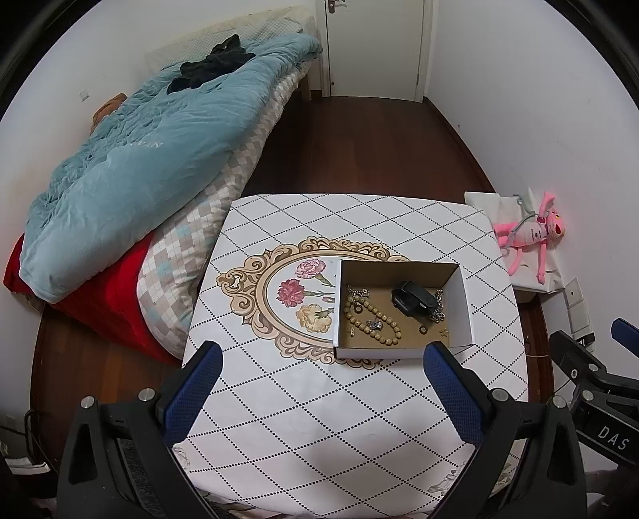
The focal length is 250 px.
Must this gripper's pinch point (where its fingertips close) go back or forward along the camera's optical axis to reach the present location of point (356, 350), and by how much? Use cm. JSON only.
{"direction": "forward", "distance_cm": 14.2}

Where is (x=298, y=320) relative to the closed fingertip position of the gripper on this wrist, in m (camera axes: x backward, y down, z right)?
(-0.229, 0.039, -0.034)

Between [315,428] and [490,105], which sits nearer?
[315,428]

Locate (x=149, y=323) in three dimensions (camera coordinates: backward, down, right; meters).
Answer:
(-0.375, 0.099, -0.325)

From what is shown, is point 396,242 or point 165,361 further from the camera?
point 165,361

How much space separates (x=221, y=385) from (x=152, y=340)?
0.782 feet

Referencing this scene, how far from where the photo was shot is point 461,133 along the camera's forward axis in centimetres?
126.0

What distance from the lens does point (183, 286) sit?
1.346 feet

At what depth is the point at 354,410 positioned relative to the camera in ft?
0.945

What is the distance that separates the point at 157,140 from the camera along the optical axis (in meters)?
0.387

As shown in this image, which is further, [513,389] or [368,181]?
[368,181]

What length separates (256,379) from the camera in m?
0.315

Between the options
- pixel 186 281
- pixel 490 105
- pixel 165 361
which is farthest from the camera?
pixel 490 105

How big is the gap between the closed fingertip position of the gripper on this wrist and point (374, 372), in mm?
223

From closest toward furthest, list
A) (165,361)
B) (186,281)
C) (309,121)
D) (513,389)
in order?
1. (513,389)
2. (186,281)
3. (165,361)
4. (309,121)

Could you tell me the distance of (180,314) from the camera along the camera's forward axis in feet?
1.280

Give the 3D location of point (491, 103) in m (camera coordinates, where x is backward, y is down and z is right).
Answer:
(-0.825, -0.882, 0.897)

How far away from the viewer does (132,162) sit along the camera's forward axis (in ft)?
1.133

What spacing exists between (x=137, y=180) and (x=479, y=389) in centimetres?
53.9

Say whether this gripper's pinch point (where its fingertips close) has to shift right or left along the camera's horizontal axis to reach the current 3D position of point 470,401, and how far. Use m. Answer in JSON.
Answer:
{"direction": "right", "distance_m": 0.052}

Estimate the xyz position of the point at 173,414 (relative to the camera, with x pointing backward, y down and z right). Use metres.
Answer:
(-0.061, 0.049, -0.050)

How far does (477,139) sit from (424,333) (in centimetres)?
138.7

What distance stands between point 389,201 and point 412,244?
11.2 cm

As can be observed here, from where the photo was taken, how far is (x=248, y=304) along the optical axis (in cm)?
37.5

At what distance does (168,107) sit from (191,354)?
115.4 cm

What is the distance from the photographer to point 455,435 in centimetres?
25.1

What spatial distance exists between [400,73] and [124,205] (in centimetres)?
227.2
